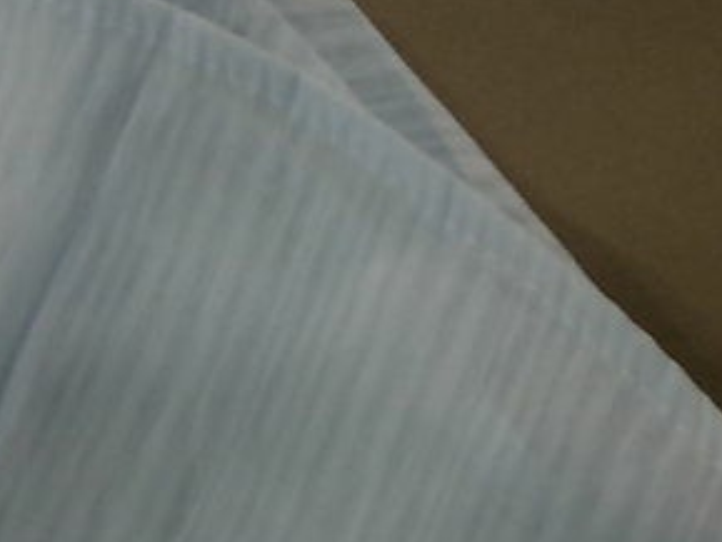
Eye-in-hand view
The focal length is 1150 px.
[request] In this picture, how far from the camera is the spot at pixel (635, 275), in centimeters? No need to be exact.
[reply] 17
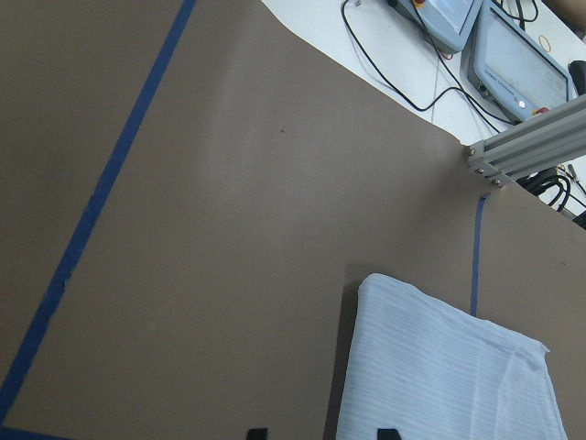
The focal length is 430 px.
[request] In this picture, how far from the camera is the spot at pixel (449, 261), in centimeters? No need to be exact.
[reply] 48
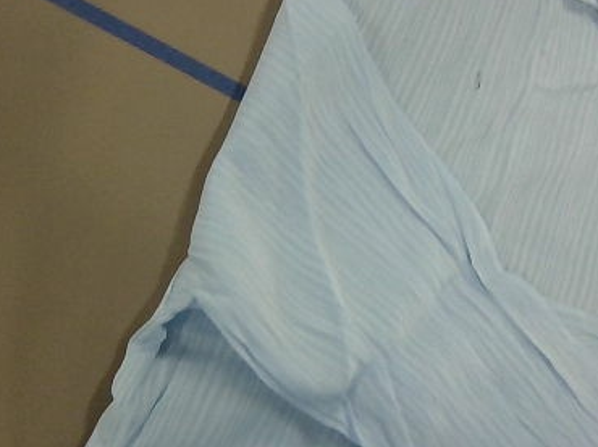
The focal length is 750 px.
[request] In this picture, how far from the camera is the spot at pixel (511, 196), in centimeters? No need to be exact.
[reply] 42
